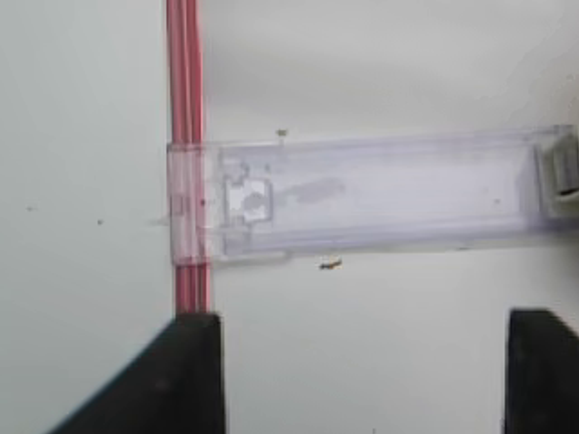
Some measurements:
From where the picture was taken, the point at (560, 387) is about four inches away.
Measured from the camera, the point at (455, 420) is eleven inches away.
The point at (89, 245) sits eleven inches from the camera.
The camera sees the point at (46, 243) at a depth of eleven inches.
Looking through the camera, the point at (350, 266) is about eleven inches away.
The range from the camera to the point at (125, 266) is eleven inches.
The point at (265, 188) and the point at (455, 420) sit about four inches from each other.
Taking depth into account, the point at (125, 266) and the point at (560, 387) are eight inches apart.
